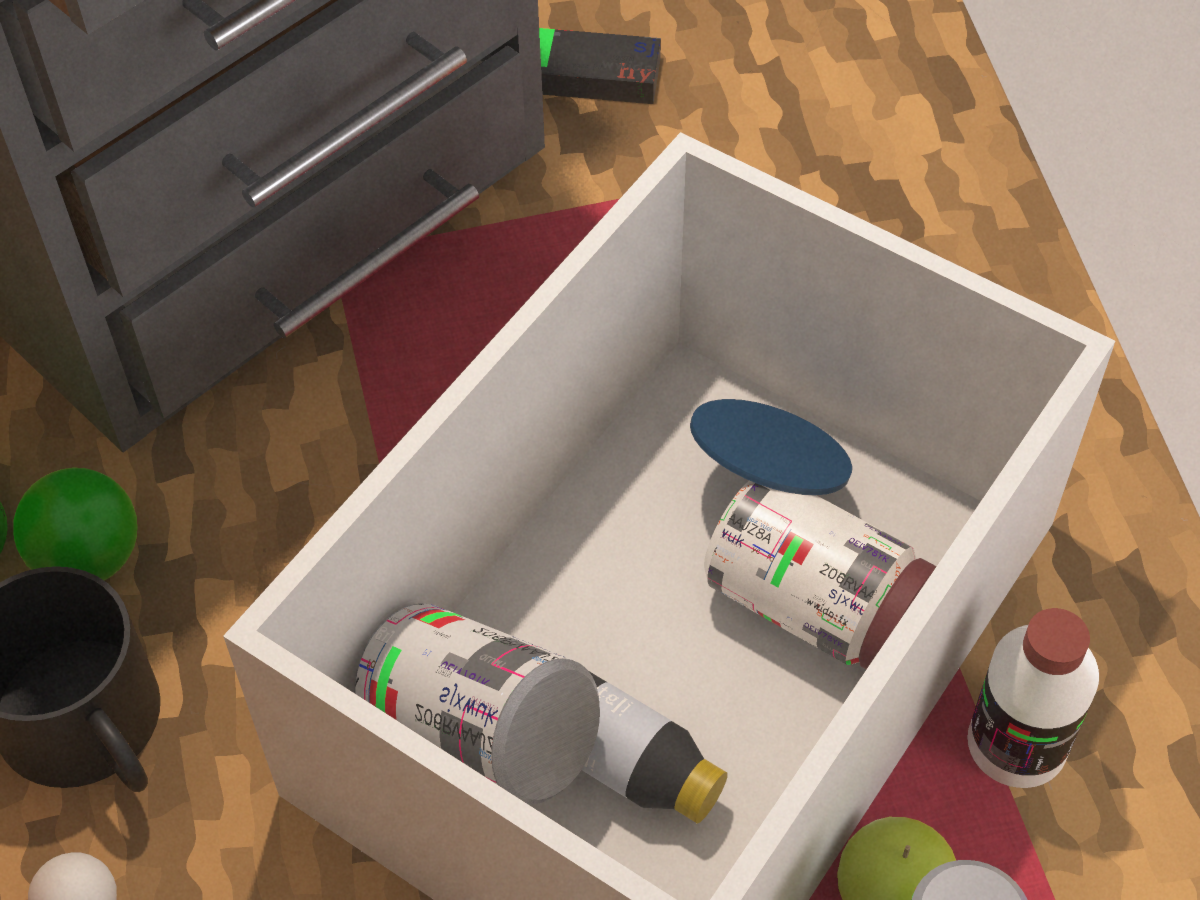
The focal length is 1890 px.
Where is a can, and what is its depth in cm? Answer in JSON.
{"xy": [483, 698], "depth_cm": 90.5}
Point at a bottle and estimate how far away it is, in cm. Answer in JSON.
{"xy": [651, 757], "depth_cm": 95.4}
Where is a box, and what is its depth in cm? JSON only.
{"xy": [599, 65], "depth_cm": 127.8}
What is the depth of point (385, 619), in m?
0.978
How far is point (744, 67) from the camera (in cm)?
130.5
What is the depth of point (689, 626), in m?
1.048
